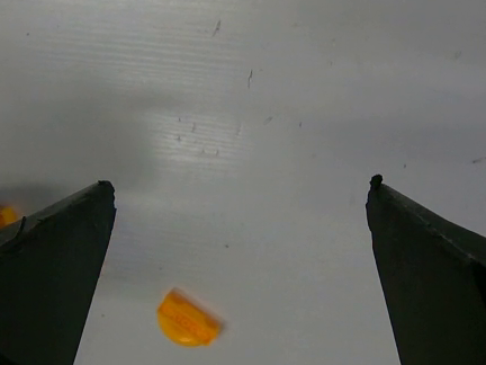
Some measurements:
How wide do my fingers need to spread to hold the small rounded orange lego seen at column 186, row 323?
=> 4.8 centimetres
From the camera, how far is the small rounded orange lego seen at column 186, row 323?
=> 33.4 centimetres
